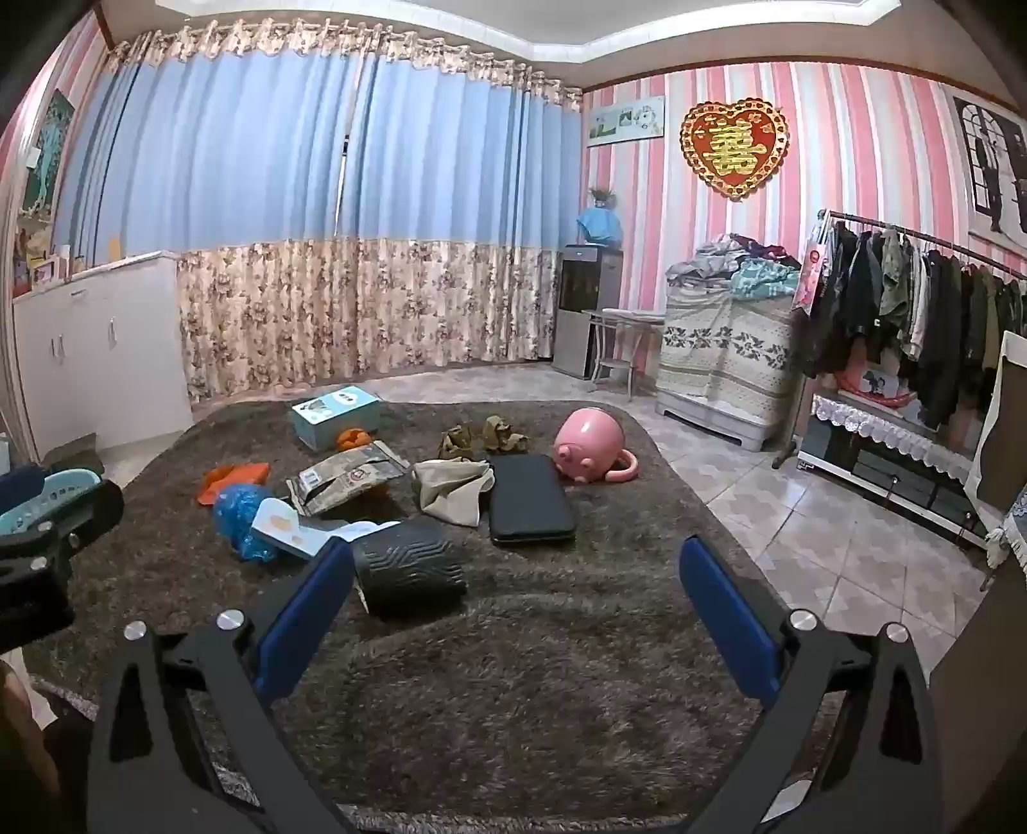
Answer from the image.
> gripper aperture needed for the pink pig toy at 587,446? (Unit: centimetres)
~9 centimetres
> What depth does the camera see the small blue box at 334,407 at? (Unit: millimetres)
~506 millimetres
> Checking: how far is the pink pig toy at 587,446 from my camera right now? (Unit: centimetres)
~45 centimetres
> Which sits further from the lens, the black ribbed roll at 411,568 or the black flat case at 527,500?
the black flat case
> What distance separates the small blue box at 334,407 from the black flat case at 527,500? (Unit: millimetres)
~300 millimetres
